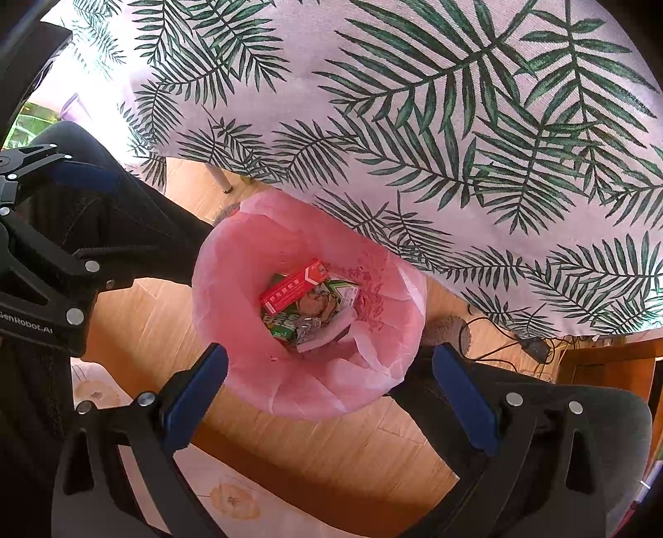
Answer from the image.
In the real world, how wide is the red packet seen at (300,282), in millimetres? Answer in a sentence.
The real width of the red packet seen at (300,282) is roughly 52 mm.

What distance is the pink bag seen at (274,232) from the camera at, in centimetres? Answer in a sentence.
The range from the camera to the pink bag seen at (274,232) is 43 cm.

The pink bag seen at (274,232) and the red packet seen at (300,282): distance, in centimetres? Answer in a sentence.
The red packet seen at (300,282) lies at a distance from the pink bag seen at (274,232) of about 13 cm.

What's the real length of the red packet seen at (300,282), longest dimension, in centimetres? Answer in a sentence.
In the real world, the longest dimension of the red packet seen at (300,282) is about 15 cm.

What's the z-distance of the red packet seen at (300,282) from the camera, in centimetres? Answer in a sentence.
Seen from the camera, the red packet seen at (300,282) lies at a depth of 51 cm.

